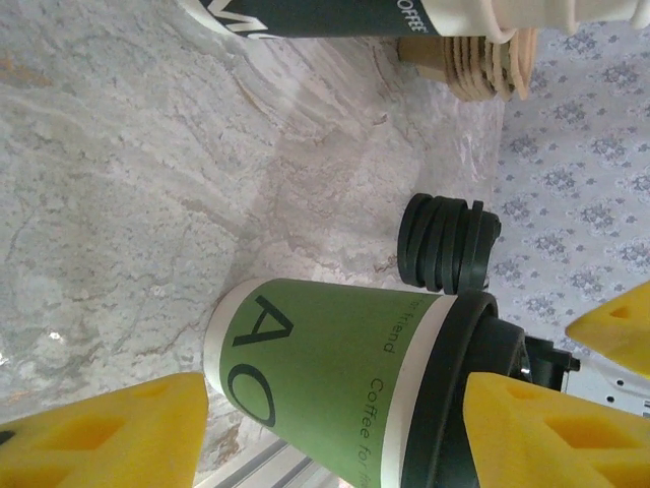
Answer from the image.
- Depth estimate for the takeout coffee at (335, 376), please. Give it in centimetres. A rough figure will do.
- roughly 13 centimetres
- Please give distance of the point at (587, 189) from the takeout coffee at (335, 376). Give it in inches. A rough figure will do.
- roughly 28 inches
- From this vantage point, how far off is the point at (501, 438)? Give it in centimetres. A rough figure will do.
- roughly 7 centimetres
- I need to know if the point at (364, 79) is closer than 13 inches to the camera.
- yes
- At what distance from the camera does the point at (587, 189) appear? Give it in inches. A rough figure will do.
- roughly 27 inches
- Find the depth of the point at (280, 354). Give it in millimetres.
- roughly 148 millimetres
